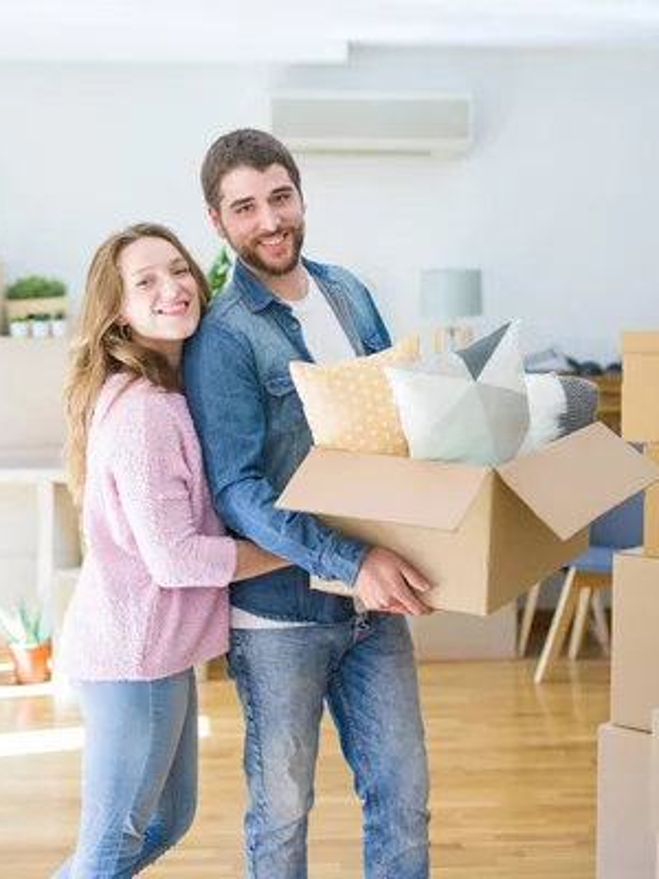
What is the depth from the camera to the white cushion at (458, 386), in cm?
214.3
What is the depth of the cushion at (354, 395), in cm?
220.1
